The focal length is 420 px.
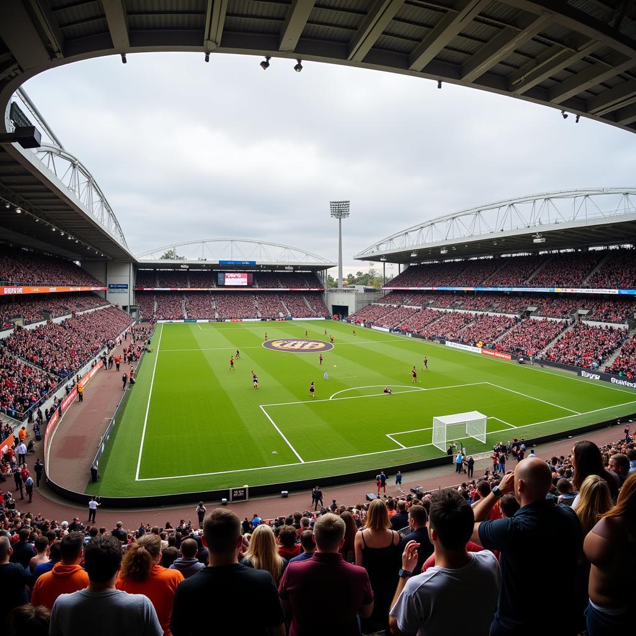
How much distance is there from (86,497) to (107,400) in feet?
46.6

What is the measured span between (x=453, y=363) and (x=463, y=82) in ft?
122

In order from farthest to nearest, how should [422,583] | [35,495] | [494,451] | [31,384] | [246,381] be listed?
[246,381], [31,384], [494,451], [35,495], [422,583]

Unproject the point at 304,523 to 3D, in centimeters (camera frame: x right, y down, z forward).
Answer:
(-31, 456, 925)

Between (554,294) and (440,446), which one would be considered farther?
(554,294)

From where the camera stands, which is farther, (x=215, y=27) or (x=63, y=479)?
(x=63, y=479)

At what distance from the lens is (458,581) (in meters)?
2.63

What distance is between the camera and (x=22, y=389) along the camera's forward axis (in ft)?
76.5

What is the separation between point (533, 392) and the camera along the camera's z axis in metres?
31.5

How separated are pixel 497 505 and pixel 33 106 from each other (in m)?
19.7

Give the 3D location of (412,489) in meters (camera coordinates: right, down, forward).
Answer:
(3.38, 6.17, 14.99)

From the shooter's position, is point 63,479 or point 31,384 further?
point 31,384

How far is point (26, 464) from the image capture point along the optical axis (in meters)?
18.5

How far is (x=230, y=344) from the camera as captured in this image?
53.2 meters

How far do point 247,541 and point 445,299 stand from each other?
6471 cm

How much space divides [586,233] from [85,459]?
157 feet

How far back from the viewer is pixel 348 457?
66.3 feet

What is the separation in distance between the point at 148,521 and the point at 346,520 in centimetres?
1215

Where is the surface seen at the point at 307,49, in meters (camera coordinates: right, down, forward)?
(-0.17, -4.38, 6.81)

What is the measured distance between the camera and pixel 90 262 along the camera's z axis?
236ft

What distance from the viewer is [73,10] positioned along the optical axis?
636 cm

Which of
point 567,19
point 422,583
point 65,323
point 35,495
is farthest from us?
point 65,323

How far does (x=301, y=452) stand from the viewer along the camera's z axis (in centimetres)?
2084
